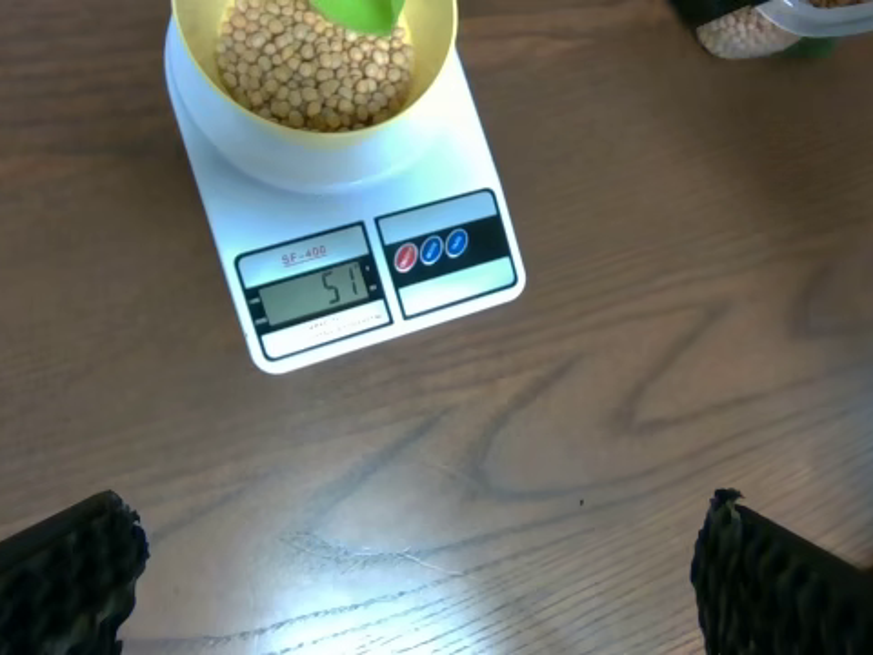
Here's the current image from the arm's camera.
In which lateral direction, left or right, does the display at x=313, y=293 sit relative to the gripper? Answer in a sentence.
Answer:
The display at x=313, y=293 is positioned to the gripper's left.
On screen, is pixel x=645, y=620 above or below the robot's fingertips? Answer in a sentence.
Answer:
In the picture, pixel x=645, y=620 is below the robot's fingertips.
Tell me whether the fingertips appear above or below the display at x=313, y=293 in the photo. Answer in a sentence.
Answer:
In the photo, the fingertips are below the display at x=313, y=293.
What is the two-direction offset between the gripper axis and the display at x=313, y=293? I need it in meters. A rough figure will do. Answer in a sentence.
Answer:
The alignment correction needed for the display at x=313, y=293 in the gripper's frame is 0.06 m to the left and 0.04 m down.
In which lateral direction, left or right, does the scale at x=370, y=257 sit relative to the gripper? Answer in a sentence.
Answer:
The scale at x=370, y=257 is positioned to the gripper's left.
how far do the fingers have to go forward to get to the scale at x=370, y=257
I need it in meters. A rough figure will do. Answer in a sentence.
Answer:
The scale at x=370, y=257 lies ahead of the gripper tips, along the gripper axis, by 0.22 m.
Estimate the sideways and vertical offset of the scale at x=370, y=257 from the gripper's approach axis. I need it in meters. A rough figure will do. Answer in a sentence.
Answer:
The sideways and vertical offset from the gripper's axis to the scale at x=370, y=257 is 0.03 m to the left and 0.03 m down.
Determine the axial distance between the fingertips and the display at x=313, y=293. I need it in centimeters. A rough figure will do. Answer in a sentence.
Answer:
The remaining forward travel before the fingers are even with the display at x=313, y=293 is 21 cm.
